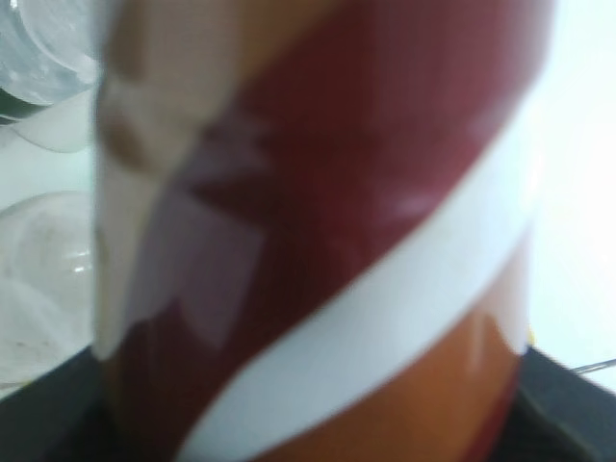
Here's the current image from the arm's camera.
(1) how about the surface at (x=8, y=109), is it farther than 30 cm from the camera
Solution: No
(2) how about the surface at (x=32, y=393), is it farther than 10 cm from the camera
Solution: No
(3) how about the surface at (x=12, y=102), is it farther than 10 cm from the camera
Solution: Yes
